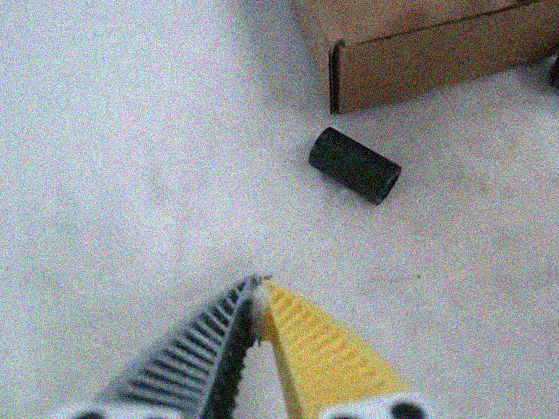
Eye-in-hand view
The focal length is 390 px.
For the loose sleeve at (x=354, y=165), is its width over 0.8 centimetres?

Yes

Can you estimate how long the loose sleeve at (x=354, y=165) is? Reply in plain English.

Estimated 3.8 centimetres.

